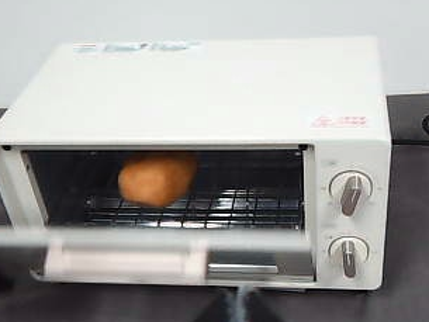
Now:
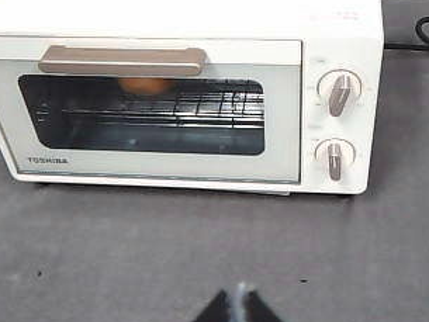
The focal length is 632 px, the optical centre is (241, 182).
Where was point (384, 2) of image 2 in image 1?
[391, 101]
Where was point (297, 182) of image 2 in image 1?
[312, 279]
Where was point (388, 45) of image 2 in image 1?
[397, 141]
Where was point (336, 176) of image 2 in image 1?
[351, 273]
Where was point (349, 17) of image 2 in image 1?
[357, 122]
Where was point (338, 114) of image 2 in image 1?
[350, 213]
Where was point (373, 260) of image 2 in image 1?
out of view
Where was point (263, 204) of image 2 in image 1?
[279, 301]
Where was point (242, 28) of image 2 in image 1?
[256, 134]
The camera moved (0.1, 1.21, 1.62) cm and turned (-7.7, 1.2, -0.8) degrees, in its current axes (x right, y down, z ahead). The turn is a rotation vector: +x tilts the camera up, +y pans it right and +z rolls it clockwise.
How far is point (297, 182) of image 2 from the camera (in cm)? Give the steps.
Match in image 1: (312, 279)
Lens distortion: small
Corrected for the turn = (312, 279) rotated by (7.7, -1.2, 0.8) degrees = (297, 194)
Disparity in y = 194 - 182 = 12 px
Pixels from centre = 194 - 182 = 12 px
Depth = (focal length * move down - pixels from centre * move ahead) / disparity = (632 * 1.21 - 12 * 1.62) / 12 = (764.72 - 19.44) / 12 = 745.28 / 12 = 62.1 cm
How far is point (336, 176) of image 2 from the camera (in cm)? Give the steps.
Match in image 1: (351, 273)
Lens distortion: small
Corrected for the turn = (351, 273) rotated by (7.7, -1.2, 0.8) degrees = (336, 189)
Disparity in y = 189 - 176 = 13 px
Pixels from centre = 189 - 182 = 7 px
Depth = (focal length * move down - pixels from centre * move ahead) / disparity = (632 * 1.21 - 7 * 1.62) / 13 = (764.72 - 11.34) / 13 = 753.38 / 13 = 58.0 cm
